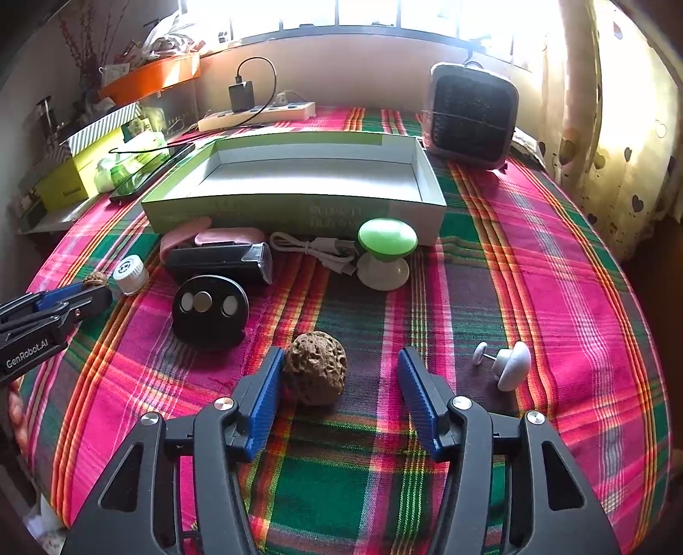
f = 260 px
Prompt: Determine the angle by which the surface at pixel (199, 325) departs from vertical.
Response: 53°.

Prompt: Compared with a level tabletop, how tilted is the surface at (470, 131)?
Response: 86°.

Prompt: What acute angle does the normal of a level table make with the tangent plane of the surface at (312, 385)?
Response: 36°.

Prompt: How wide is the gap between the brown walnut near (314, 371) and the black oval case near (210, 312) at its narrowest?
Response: 3.2 cm.

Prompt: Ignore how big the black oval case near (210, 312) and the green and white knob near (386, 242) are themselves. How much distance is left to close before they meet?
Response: 6.6 cm.

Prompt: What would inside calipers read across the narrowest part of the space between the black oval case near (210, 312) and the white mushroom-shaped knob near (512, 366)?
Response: 11.6 cm.

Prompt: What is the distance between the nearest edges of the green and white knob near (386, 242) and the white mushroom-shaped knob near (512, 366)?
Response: 5.8 cm.

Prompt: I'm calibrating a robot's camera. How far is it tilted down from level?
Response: 48°.

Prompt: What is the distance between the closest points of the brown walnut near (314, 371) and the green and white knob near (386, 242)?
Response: 5.1 cm.

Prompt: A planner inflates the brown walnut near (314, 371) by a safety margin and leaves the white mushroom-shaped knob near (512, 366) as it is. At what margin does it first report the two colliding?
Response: 6.5 cm.

